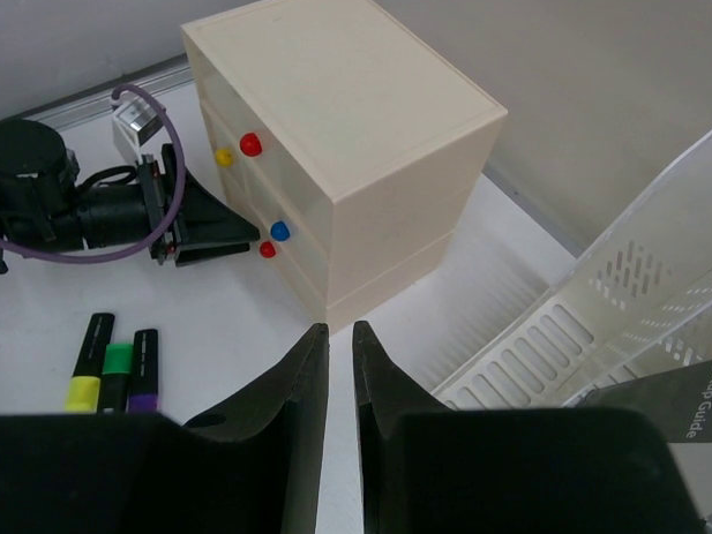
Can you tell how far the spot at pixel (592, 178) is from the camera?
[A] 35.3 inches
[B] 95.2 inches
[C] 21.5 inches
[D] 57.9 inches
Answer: C
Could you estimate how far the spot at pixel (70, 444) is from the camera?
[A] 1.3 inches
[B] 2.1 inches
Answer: A
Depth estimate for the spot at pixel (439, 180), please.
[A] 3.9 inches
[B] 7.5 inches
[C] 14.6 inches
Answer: C
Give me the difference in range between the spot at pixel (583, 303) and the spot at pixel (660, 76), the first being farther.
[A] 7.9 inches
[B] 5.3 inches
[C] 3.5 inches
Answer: C
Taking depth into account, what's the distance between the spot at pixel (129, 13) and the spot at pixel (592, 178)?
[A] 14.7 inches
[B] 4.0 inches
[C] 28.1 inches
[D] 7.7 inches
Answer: C
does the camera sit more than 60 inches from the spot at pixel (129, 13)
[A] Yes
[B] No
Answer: B
